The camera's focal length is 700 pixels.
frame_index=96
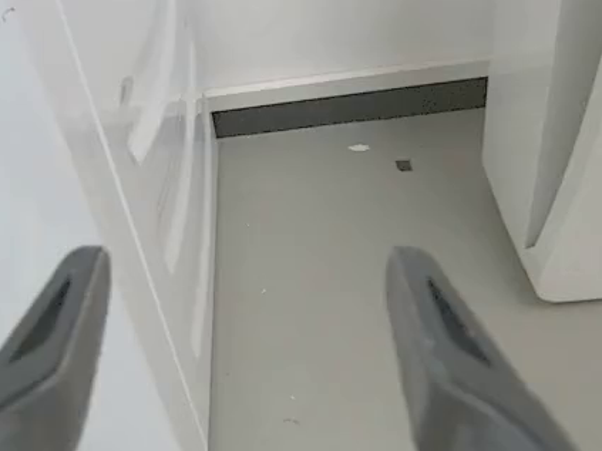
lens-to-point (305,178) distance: 84.0 centimeters
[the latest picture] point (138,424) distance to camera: 43.3 centimeters
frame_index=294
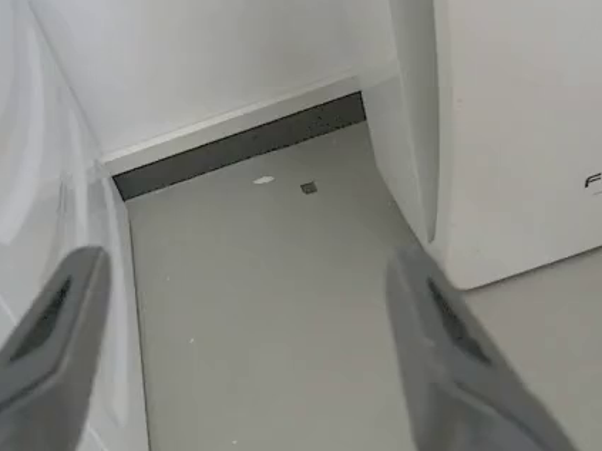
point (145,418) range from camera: 59.9 centimeters
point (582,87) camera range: 51.8 centimeters
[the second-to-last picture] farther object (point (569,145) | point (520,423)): Point (569,145)
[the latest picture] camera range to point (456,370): 9.0 centimeters
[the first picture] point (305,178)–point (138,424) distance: 45.9 centimeters
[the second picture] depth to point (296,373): 63.4 centimeters
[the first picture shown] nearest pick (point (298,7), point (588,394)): Point (588,394)
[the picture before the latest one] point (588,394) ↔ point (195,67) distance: 49.6 centimeters
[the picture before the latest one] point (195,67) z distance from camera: 75.6 centimeters
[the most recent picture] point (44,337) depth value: 8.9 centimeters
